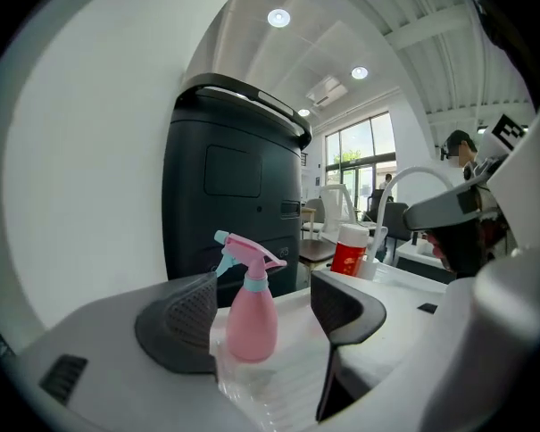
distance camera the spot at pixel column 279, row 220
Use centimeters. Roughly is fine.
Estimated at 45 centimeters.
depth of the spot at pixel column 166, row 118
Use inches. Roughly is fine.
Maybe 7 inches.
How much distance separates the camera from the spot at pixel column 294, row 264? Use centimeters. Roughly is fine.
54 centimeters from the camera.
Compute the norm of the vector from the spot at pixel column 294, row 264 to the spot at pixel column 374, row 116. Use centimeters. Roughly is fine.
Roughly 618 centimeters in a straight line.
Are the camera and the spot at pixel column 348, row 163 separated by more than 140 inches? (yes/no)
yes
